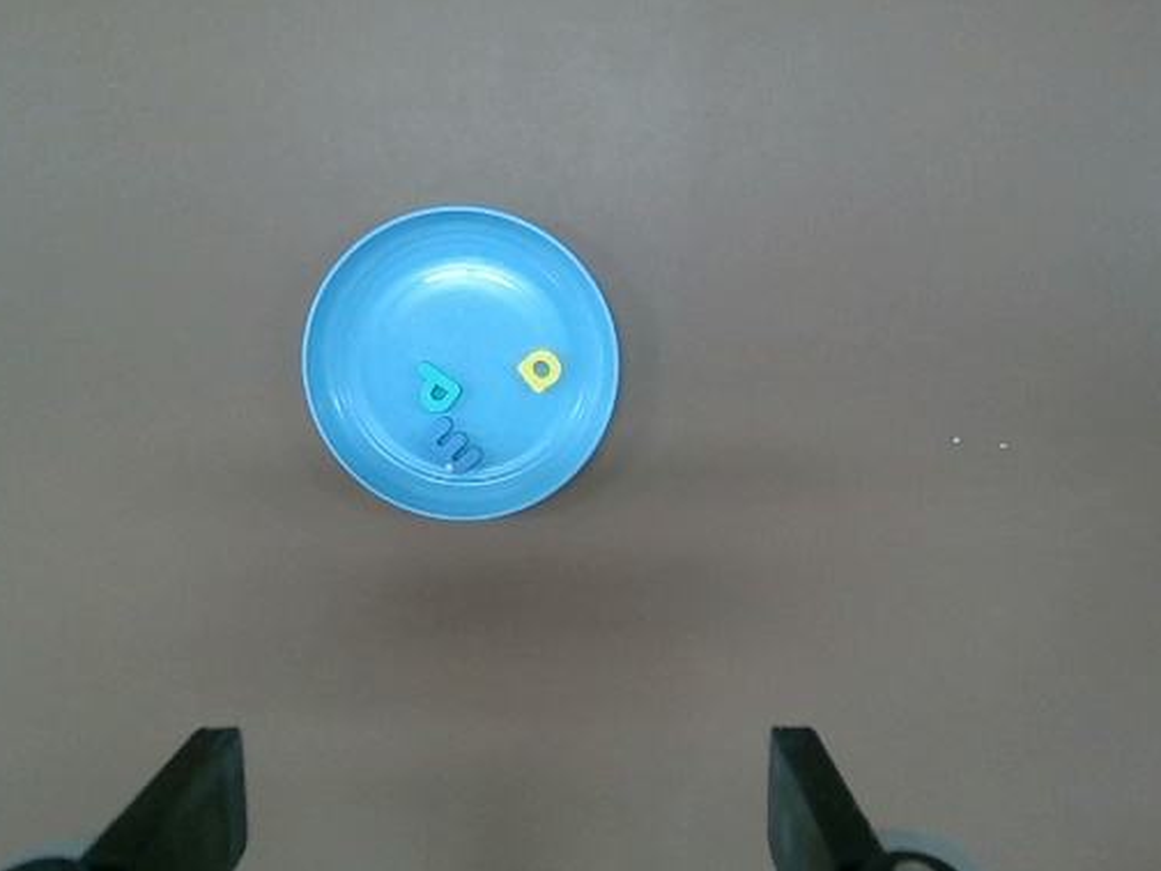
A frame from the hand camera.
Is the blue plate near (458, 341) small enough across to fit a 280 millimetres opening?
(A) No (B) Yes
(B)
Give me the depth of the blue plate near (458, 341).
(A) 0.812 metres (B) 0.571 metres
(B)
